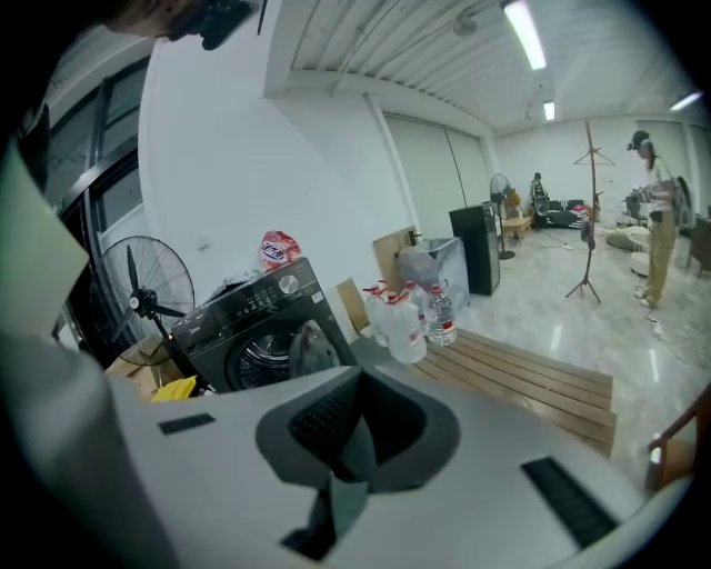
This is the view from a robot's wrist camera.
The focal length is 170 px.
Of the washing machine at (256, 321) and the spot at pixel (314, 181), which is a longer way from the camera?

The spot at pixel (314, 181).

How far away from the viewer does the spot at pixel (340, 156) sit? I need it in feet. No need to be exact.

Roughly 5 feet.

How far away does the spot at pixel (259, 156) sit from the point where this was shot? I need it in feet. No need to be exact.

Roughly 3 feet.

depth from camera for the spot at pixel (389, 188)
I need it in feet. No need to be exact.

Roughly 6 feet.

